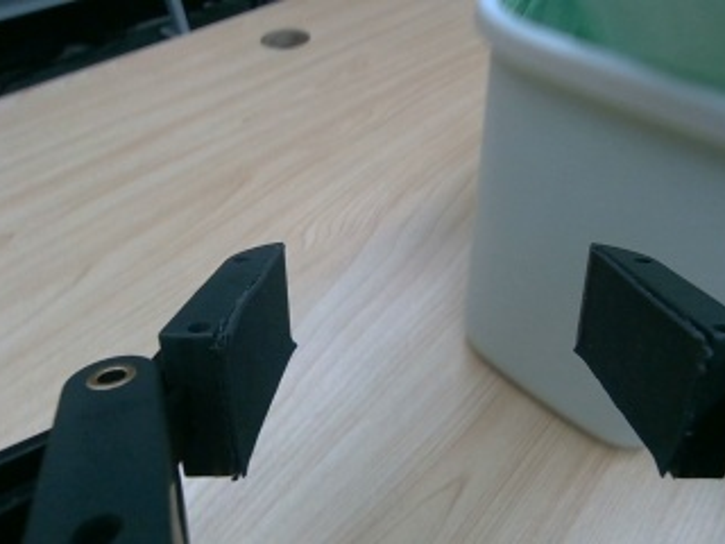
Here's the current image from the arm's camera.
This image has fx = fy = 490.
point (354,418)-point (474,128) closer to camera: point (354,418)
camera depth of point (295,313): 26.1 cm
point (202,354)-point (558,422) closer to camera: point (202,354)
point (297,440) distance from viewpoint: 21.4 cm
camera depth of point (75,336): 25.7 cm
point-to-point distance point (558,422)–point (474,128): 24.2 cm
